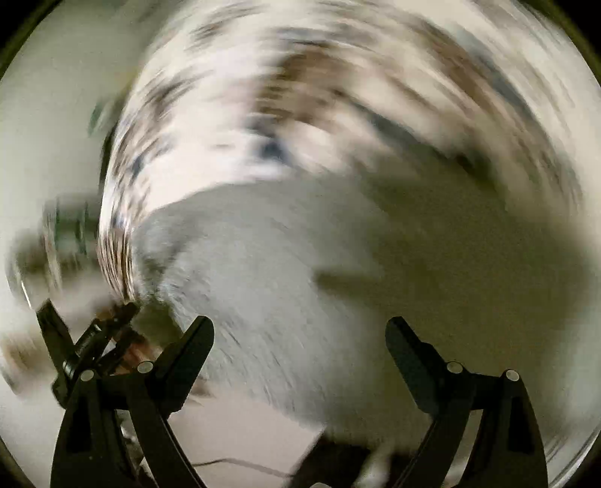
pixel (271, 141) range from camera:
0.11 meters.
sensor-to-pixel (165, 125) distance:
0.16 meters.
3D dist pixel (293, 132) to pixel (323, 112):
0.02 meters.
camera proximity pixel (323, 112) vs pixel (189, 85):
Pixel (323, 112).
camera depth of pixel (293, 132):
0.11 meters.
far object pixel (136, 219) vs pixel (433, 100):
Pixel (136, 219).
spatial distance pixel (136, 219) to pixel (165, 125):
0.10 meters.
